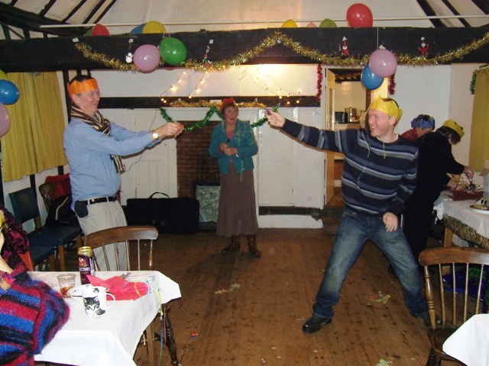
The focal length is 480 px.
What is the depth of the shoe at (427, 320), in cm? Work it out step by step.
Opposite edges: (409, 312), (441, 325)
Physical size parallel to the image plane ≈ 24.4 cm
Apparent size = √((441 - 409)² + (325 - 312)²) = 35 px
Distance = focal length × physical size / apparent size = 480 × 24.4 / 35 = 334.6 cm
